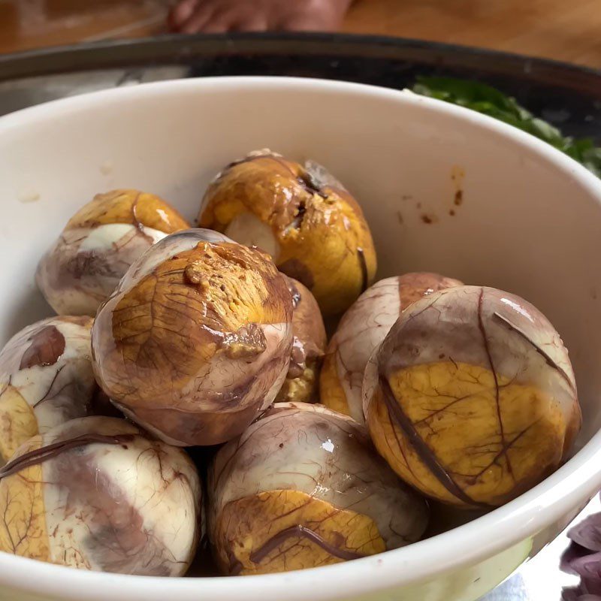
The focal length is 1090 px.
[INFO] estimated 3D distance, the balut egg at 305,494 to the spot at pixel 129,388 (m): 0.044
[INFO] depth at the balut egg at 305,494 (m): 0.232
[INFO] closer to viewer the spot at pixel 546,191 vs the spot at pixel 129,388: spot at pixel 129,388
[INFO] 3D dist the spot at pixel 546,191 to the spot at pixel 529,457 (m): 0.096
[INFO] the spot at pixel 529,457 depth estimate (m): 0.225
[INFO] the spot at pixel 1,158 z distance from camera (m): 0.312
